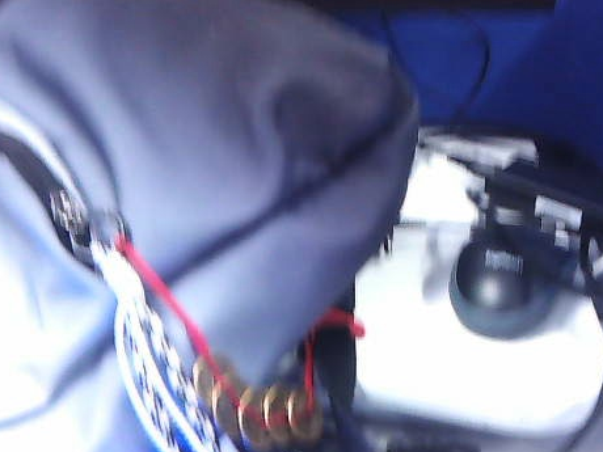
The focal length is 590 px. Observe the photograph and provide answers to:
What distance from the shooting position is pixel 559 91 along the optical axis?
0.65 meters

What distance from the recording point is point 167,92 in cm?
30.3

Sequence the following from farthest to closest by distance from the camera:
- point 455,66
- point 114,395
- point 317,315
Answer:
point 455,66, point 317,315, point 114,395

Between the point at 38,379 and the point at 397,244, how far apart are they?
0.800 feet

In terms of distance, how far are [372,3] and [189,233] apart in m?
0.33

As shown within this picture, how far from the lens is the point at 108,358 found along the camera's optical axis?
23.9cm

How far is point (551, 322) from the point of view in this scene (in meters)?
0.31

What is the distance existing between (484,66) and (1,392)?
1.891 ft

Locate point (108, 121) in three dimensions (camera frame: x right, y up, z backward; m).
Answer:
(-0.092, 0.050, -0.293)

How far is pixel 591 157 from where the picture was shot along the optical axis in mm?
667

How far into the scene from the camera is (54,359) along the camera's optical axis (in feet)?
0.79

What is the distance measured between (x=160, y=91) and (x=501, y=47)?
1.510 feet

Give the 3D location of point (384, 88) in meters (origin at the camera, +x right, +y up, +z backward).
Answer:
(0.042, 0.070, -0.304)

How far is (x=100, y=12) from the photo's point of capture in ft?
1.13

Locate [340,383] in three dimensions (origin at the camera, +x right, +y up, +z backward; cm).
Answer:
(1.7, -7.1, -26.5)

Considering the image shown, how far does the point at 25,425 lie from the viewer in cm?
23.4

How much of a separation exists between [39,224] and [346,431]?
0.15 meters

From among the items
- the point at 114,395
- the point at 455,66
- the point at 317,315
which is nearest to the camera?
the point at 114,395

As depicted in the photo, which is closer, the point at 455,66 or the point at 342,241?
the point at 342,241

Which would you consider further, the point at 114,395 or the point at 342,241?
the point at 342,241

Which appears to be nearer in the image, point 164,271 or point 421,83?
point 164,271

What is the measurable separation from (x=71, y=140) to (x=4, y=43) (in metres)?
0.08

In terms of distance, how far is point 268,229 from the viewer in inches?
10.76
